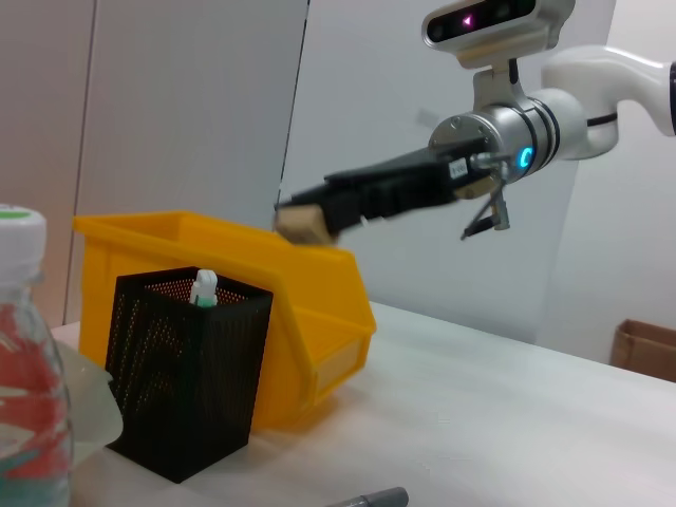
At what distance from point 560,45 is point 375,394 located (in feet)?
1.689

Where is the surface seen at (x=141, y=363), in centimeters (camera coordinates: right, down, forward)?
(-11.5, 6.5, 39.0)

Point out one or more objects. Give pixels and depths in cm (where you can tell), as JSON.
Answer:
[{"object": "small beige eraser", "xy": [301, 222]}, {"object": "holder", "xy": [185, 370], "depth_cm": 37.5}, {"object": "white glue cap", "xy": [203, 288], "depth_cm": 36.4}]

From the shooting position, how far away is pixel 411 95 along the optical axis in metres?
0.877

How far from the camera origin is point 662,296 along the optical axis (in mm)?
2669

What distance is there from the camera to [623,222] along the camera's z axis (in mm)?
2664

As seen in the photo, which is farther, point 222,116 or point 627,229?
point 627,229

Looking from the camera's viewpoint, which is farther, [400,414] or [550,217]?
[550,217]

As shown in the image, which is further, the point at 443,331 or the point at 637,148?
the point at 637,148

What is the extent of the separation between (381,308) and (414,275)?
0.074m

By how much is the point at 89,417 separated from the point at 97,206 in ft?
1.022

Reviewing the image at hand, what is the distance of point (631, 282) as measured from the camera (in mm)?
2693

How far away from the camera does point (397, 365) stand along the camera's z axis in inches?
25.97

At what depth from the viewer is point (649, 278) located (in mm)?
2672

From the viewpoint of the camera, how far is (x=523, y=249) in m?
0.856

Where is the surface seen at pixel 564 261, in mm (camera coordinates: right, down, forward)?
(994, 21, 2755)

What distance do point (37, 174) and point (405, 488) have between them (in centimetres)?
38.6

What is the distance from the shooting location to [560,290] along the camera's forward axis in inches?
109.37
